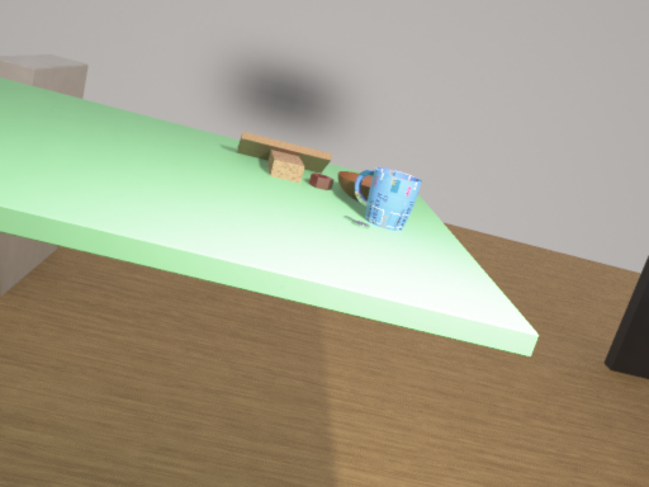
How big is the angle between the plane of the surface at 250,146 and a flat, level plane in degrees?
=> 32°.
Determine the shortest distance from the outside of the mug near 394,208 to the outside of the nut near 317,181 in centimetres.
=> 11 centimetres.
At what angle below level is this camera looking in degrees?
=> 15°.
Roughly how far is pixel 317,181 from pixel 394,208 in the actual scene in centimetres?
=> 22 centimetres.
